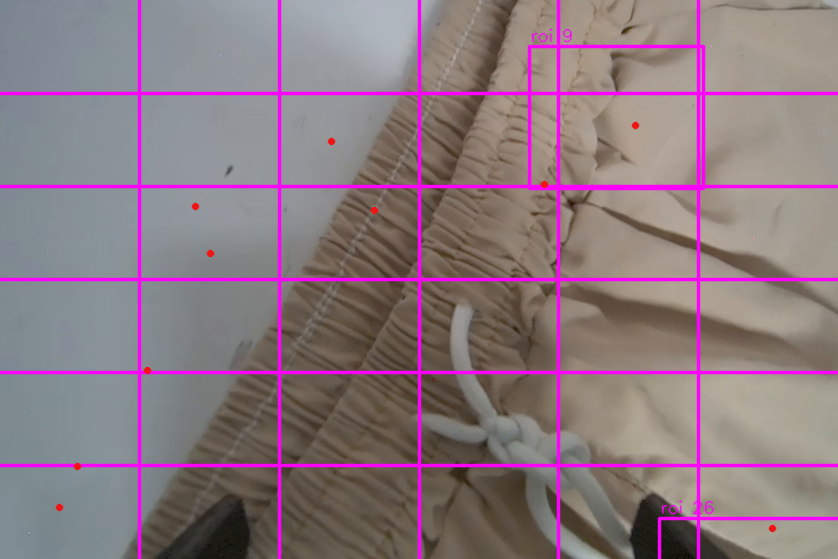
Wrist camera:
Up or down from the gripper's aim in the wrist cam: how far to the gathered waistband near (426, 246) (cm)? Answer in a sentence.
To line the gripper up with the gathered waistband near (426, 246) in its own frame, it must move 4 centimetres up.
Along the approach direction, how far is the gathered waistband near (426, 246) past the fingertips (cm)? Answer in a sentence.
The approach-axis offset between the TCP and the gathered waistband near (426, 246) is 5 centimetres.
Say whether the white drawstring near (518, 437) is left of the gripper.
No
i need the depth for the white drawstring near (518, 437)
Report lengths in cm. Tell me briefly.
The white drawstring near (518, 437) sits 12 centimetres from the camera.
